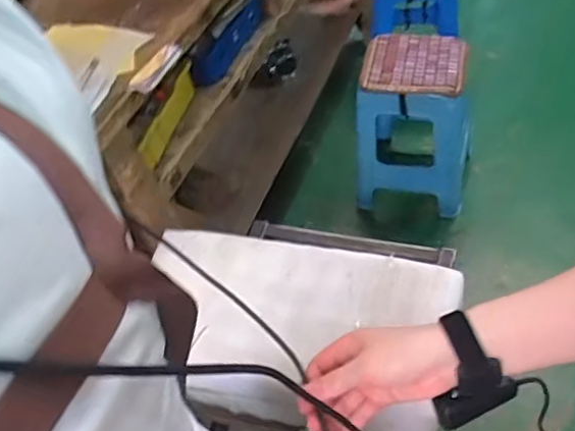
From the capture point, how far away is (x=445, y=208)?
5.934 feet

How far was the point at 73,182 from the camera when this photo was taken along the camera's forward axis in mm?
284

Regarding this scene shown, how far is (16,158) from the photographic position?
269 millimetres

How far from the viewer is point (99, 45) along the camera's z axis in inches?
48.19

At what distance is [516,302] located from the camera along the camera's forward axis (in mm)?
421

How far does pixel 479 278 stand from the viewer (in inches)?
66.26

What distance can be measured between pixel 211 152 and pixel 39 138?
4.555 ft

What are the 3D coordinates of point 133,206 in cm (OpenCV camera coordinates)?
(-29.2, -1.3, 120.7)

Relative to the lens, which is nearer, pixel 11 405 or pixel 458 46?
pixel 11 405

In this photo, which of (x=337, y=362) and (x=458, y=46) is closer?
(x=337, y=362)

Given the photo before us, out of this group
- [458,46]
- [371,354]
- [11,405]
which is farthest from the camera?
[458,46]

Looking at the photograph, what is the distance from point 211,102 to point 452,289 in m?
0.771

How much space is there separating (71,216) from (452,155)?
1594mm

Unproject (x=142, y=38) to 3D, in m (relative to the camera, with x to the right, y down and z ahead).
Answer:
(-0.273, -0.348, 1.231)

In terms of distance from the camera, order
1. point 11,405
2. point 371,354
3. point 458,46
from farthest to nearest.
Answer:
1. point 458,46
2. point 371,354
3. point 11,405

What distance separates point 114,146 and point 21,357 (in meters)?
0.962

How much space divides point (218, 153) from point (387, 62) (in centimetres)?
54.6

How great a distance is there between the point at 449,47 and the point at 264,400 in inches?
45.72

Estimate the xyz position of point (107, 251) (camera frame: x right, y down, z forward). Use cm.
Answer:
(-7.8, 1.7, 27.6)

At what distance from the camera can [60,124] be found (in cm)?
30.4

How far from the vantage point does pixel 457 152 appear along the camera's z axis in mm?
1731

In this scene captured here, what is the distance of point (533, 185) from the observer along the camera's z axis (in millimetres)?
2111
